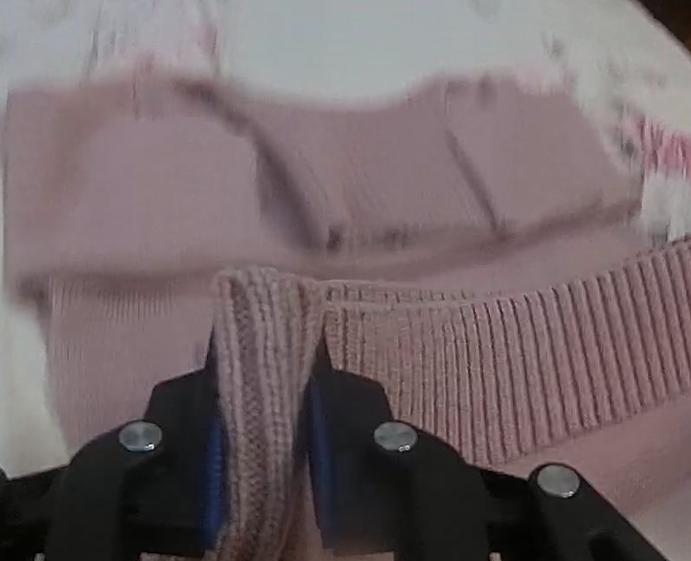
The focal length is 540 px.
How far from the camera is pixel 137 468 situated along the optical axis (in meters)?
0.072

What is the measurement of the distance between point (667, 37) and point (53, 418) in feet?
3.513

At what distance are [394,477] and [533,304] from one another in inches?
3.98

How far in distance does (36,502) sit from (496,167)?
410 mm

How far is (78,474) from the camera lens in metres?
0.068

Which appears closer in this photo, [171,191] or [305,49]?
[171,191]

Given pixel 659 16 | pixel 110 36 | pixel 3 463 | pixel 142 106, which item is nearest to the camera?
pixel 3 463

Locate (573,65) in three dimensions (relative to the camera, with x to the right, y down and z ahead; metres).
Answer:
(0.277, -0.241, 0.555)

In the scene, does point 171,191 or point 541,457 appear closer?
point 541,457

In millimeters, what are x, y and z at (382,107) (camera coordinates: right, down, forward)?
(33, -142, 427)

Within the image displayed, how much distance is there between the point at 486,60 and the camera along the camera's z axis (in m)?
0.514

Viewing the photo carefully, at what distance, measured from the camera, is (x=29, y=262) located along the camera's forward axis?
9.67 inches

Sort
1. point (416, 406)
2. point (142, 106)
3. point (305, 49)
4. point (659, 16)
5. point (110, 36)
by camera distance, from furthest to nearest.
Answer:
point (659, 16), point (305, 49), point (110, 36), point (142, 106), point (416, 406)

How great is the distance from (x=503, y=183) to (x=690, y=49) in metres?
1.677

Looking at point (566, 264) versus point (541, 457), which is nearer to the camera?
point (541, 457)

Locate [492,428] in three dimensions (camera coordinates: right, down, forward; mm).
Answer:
(44, 44, 150)

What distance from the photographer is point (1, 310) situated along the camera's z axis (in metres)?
0.229

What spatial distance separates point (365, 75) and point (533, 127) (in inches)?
6.46

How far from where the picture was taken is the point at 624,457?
16.9 centimetres

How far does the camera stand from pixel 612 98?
537 mm

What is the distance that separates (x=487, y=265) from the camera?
1.169 feet

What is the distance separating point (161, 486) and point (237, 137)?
1.048ft

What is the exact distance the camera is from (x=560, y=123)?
0.477 metres
